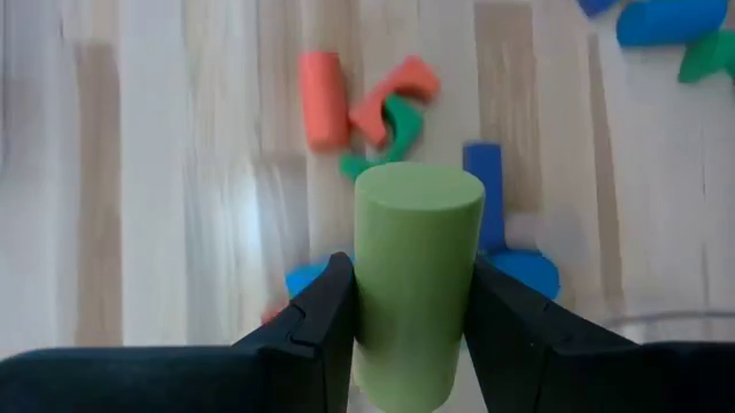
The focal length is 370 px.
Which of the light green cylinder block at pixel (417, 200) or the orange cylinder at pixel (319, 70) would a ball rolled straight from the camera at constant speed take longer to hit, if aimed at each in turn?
the orange cylinder
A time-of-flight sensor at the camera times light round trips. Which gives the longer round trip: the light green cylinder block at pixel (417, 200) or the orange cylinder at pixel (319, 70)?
the orange cylinder
